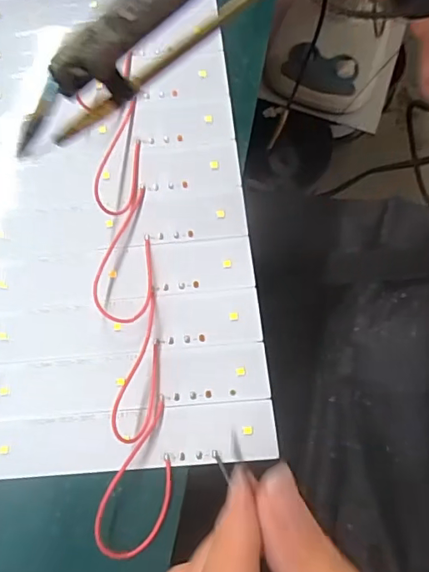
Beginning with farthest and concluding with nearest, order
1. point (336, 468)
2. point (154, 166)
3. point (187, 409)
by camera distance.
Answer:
point (336, 468) > point (154, 166) > point (187, 409)

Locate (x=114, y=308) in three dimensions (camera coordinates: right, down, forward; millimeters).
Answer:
(-44, 10, 208)

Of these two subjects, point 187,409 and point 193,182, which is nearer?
point 187,409

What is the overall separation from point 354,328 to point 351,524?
0.129 meters

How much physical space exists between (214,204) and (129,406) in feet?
0.312

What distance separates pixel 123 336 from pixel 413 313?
0.215m

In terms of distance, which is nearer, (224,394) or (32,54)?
(224,394)

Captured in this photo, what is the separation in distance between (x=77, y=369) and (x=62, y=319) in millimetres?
23

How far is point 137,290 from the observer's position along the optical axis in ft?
0.692

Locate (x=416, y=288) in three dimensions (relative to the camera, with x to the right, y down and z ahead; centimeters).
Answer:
(13.0, 0.4, 36.4)

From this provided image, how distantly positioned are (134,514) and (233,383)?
0.064 meters

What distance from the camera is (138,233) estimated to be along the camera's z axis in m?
0.218

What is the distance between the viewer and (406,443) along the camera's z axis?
0.319m

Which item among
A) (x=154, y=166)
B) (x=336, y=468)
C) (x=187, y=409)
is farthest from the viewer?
(x=336, y=468)

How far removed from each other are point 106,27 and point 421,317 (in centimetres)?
27.3

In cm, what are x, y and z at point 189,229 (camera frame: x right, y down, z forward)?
(-1.3, -2.3, 22.2)

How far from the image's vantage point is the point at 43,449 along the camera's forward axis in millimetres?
187

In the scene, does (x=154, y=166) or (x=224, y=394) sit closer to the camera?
(x=224, y=394)

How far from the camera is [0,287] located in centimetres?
20.6

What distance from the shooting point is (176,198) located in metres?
0.226

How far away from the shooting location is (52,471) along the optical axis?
184 mm

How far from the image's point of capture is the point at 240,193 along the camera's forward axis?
0.751 feet

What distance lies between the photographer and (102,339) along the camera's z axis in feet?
0.668
